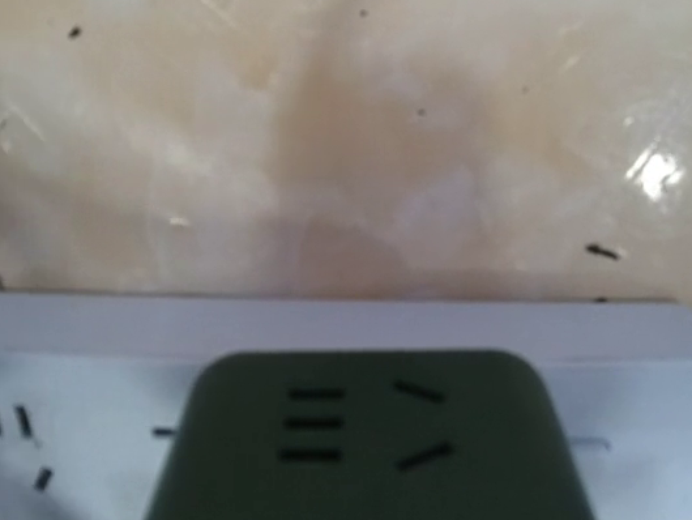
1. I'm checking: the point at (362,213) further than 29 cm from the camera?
no
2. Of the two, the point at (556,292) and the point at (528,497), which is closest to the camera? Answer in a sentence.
In the depth comparison of the point at (556,292) and the point at (528,497), the closer one is the point at (528,497).
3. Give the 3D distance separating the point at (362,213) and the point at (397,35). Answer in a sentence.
Measured in 3D, the distance from the point at (362,213) to the point at (397,35) is 3 cm.
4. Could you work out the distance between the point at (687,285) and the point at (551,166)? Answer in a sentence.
distance from the point at (687,285) to the point at (551,166) is roughly 4 cm
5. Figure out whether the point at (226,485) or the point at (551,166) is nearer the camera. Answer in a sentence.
Of the point at (551,166) and the point at (226,485), the lower depth value goes to the point at (226,485).
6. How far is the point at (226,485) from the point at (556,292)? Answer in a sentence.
The 3D distance between the point at (226,485) and the point at (556,292) comes to 8 cm.
